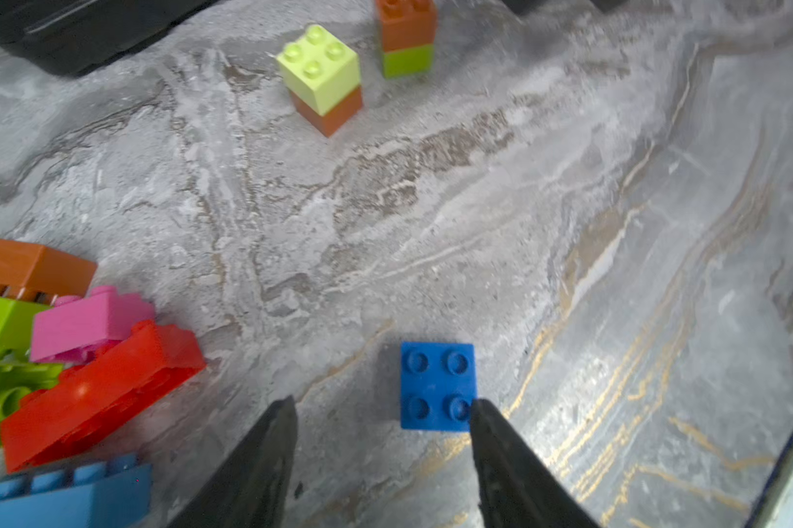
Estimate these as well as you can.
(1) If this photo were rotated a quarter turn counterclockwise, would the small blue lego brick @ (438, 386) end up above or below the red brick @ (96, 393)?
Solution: above
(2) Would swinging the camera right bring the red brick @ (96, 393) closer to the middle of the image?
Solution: no
